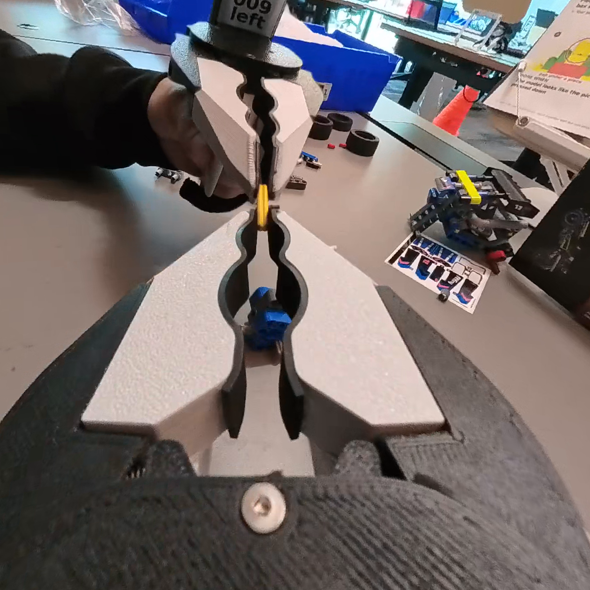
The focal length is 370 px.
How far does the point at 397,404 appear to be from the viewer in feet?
0.23

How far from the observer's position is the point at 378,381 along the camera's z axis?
0.246 ft

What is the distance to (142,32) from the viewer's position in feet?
2.39

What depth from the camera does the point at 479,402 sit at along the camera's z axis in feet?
0.24

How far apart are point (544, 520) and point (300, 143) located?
157mm

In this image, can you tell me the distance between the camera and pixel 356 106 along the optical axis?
0.66 metres

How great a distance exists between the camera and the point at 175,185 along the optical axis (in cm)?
33.4

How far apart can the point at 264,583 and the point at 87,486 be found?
0.095 ft

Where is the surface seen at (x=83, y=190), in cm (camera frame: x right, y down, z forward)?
(-17.9, -9.0, 29.1)

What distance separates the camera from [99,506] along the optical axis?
2.03 inches

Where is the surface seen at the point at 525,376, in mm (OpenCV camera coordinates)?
(156, 51, 282)

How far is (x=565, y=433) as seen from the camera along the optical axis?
25.5 cm

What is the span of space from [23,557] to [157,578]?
0.054ft

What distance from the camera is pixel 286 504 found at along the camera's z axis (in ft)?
0.18

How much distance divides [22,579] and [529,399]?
286 millimetres

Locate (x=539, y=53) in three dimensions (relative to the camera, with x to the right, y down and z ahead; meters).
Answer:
(0.288, -0.290, 0.436)
